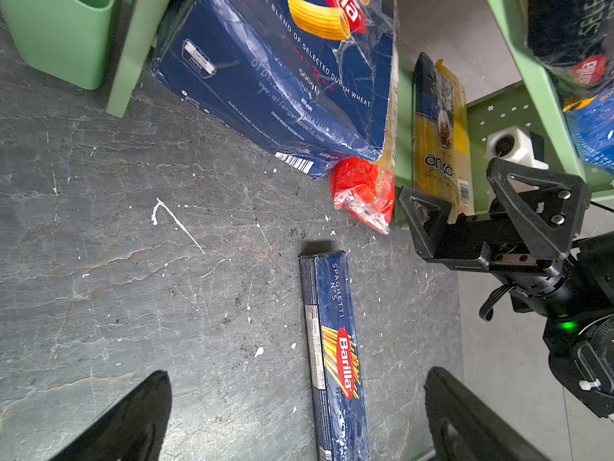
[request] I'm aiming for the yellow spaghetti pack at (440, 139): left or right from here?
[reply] Going by the photo, right.
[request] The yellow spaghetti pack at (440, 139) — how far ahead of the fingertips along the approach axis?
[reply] 319 millimetres from the fingertips.
